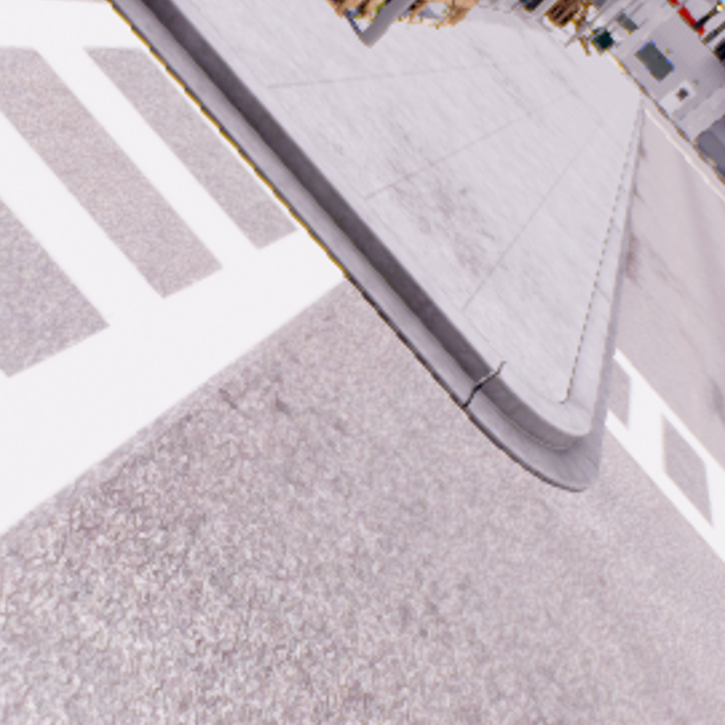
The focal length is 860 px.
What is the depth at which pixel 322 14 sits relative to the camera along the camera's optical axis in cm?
1052

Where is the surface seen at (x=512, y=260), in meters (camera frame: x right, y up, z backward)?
(1.51, 1.06, -9.87)

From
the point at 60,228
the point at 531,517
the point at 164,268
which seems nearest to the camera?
the point at 60,228

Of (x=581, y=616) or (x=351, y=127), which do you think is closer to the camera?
(x=581, y=616)

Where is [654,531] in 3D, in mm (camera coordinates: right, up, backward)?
(2635, -1622, -8637)

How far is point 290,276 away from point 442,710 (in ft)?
10.1

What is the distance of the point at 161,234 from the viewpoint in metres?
5.14

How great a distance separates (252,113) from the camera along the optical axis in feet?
23.3

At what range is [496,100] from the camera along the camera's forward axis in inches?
635

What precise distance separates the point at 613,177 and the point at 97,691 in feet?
67.8

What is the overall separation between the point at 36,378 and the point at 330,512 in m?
1.83

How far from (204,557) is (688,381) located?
39.9ft

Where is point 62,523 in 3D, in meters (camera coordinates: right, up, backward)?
(-1.18, -0.63, -3.17)

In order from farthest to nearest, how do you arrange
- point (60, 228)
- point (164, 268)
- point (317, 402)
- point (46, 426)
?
point (317, 402) → point (164, 268) → point (60, 228) → point (46, 426)

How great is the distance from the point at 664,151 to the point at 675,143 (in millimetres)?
15214

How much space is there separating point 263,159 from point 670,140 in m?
56.6

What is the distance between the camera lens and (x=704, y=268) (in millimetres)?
26496

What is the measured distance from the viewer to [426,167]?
31.7 feet

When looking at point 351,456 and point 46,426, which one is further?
point 351,456

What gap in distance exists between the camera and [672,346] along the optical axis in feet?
50.4

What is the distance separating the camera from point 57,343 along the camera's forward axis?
3797mm

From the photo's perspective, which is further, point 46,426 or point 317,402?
point 317,402

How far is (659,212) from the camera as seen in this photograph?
89.0 ft
